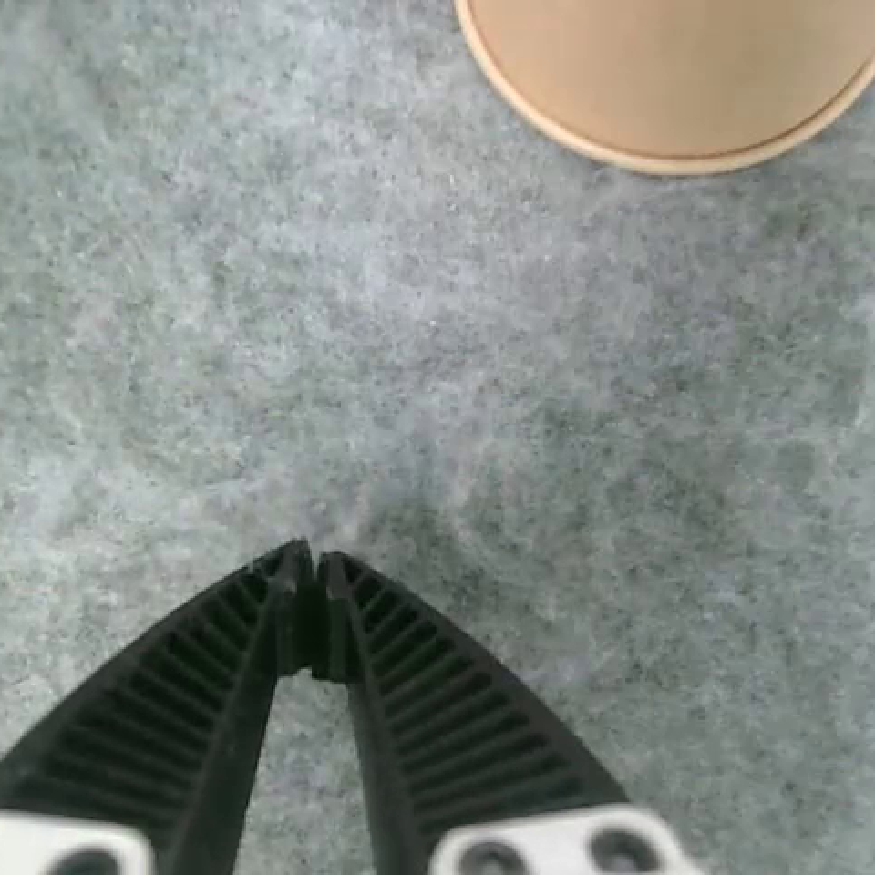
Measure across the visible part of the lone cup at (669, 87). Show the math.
Physical size ≈ 6.1 cm
Edges: (494, 87), (864, 87)
Size in pixels = 864 - 494 = 370 px
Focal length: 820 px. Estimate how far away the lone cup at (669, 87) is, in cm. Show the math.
Distance = focal length × physical size / size in pixels = 820 × 6.1 / 370 = 13.5 cm
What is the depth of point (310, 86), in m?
0.144
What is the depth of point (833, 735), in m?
0.133
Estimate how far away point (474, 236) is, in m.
0.141
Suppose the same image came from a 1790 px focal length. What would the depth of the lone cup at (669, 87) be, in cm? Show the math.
Distance = focal length × physical size / size in pixels = 1790 × 6.1 / 370 = 29.5 cm
